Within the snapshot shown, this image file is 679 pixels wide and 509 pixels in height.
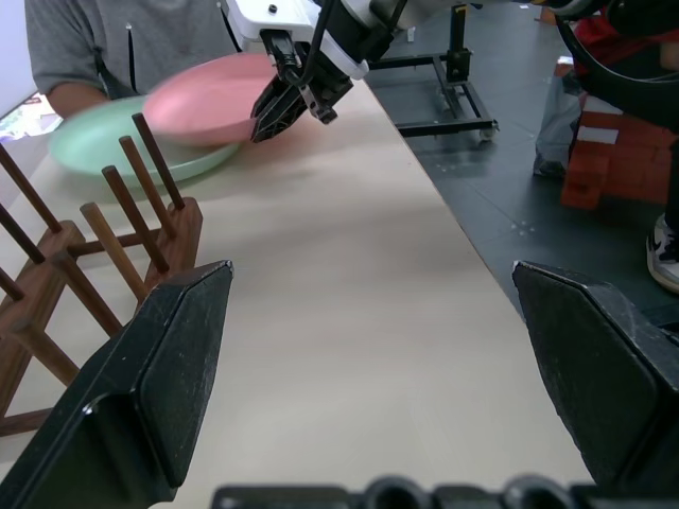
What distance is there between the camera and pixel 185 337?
0.072 metres

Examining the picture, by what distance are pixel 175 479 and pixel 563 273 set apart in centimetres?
8.3

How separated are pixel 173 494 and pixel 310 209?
0.288 meters

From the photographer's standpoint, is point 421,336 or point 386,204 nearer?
point 421,336

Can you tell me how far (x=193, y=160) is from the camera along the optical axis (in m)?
0.390

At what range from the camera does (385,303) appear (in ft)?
0.857

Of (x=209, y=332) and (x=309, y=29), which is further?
(x=309, y=29)

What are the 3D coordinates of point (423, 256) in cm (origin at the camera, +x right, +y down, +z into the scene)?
(5.8, 0.0, 29.0)

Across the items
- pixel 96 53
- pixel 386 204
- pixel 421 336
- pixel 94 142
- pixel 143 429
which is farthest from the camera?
pixel 96 53

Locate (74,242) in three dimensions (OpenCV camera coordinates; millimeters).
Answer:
(-209, -11, 326)

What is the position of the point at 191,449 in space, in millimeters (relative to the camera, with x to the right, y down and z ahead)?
(-27, 34, 74)

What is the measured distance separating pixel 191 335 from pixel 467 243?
250mm

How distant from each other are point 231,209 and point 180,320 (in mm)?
302

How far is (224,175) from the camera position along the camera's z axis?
406mm

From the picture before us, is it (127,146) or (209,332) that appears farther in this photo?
(127,146)

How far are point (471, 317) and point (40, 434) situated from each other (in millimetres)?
224

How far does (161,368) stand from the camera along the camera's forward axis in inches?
2.53

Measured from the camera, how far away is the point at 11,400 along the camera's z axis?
235mm

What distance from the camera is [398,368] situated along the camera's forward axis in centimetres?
22.5

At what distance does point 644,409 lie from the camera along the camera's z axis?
0.061 meters

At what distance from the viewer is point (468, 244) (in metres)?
0.294

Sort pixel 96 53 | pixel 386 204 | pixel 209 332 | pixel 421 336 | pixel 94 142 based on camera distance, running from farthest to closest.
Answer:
1. pixel 96 53
2. pixel 94 142
3. pixel 386 204
4. pixel 421 336
5. pixel 209 332

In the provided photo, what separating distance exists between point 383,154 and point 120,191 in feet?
0.774
